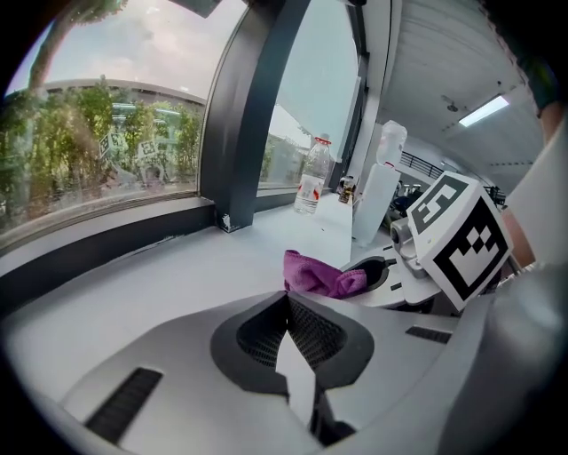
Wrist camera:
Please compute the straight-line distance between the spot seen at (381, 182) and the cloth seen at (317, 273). 1.502 meters
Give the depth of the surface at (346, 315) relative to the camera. 0.064 meters
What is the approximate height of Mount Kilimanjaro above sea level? Approximately 5,895 metres
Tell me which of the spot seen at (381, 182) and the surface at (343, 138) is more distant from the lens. the surface at (343, 138)
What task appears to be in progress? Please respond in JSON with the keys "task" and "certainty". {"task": "handling a purple cloth at a white windowsill, possibly to wipe it", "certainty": "moderate"}
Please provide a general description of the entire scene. A grey gripper with dark, textured jaws extends over a white ledge beside dark-framed windows, with greenery visible outside. A crumpled purple cloth lies ahead near a second gripper-like device bearing a cube with black-and-white markers, and a clear bottle stands further along the ledge. The background on the right shows an indoor space with a lit ceiling lamp.
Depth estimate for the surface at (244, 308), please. 0.073 meters
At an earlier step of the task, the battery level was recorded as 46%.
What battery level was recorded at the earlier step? 46%
